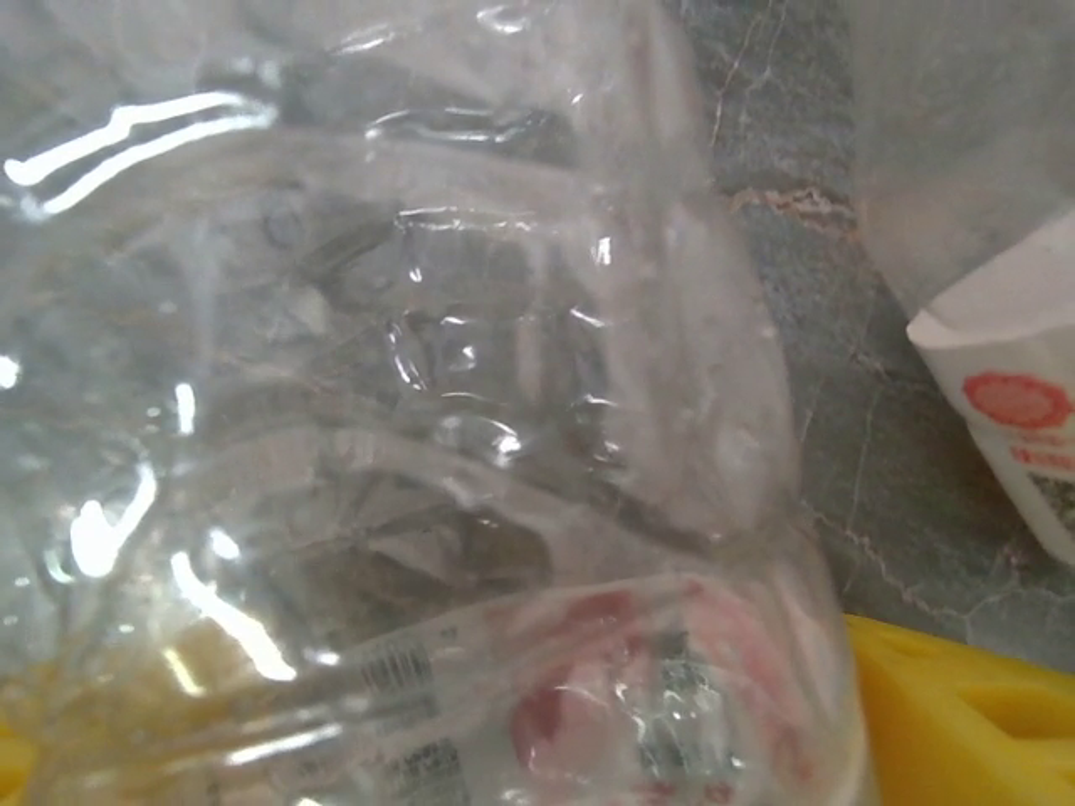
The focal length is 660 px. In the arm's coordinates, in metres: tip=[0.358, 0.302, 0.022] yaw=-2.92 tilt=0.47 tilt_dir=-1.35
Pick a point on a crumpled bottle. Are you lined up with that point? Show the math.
Crumpled bottle: at (422, 422)
Spot straight below the gripper: (546, 644)
Offset right in the image ~ -0.018 m
Offset up in the image ~ 0.032 m
Image right, in the arm's axes = (cos(yaw), sin(yaw)) = (cos(-2.92), sin(-2.92)) = (-0.976, -0.220)
Image up, in the arm's axes = (-sin(yaw), cos(yaw)) = (0.220, -0.976)
Move = offset right * image right + offset up * image up = -0.018 * (-0.976, -0.220) + 0.032 * (0.220, -0.976) = (0.025, -0.027) m
Goal = tip + move = (0.358, 0.302) + (0.025, -0.027) = (0.383, 0.275) m
Length of the move = sqrt(0.025**2 + (-0.027)**2) = 0.037 m
Lined up (within 0.02 m)? 0.037 >= 0.02, so no
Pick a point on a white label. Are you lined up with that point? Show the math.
White label: at (1008, 395)
Spot straight below the gripper: (546, 644)
Offset right in the image ~ 0.047 m
Offset up in the image ~ 0.036 m
Image right, in the arm's axes = (cos(yaw), sin(yaw)) = (cos(-2.92), sin(-2.92)) = (-0.976, -0.220)
Image up, in the arm's axes = (-sin(yaw), cos(yaw)) = (0.220, -0.976)
Move = offset right * image right + offset up * image up = 0.047 * (-0.976, -0.220) + 0.036 * (0.220, -0.976) = (-0.038, -0.045) m
Goal = tip + move = (0.358, 0.302) + (-0.038, -0.045) = (0.320, 0.257) m
Length of the move = sqrt((-0.038)**2 + (-0.045)**2) = 0.059 m
Lined up (within 0.02 m)? 0.059 >= 0.02, so no
